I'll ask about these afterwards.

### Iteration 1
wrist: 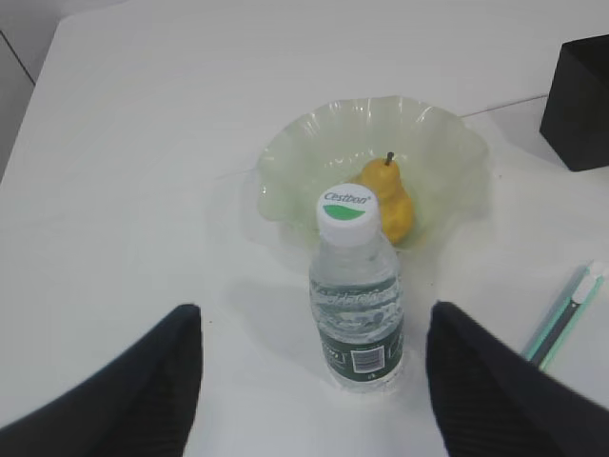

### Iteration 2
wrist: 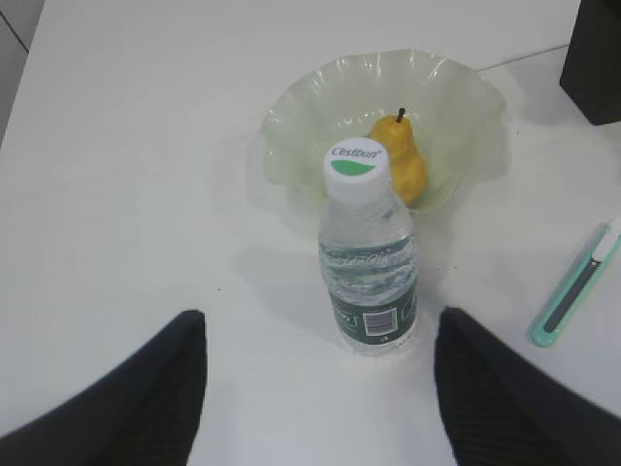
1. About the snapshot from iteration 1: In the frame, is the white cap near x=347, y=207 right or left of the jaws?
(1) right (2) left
1
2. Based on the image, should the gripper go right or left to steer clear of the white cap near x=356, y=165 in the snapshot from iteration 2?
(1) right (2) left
2
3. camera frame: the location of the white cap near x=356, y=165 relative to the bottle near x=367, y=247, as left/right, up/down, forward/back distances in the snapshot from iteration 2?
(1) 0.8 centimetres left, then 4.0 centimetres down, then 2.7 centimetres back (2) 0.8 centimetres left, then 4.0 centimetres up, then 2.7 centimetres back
2
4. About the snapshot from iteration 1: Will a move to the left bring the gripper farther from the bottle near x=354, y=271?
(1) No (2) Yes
2
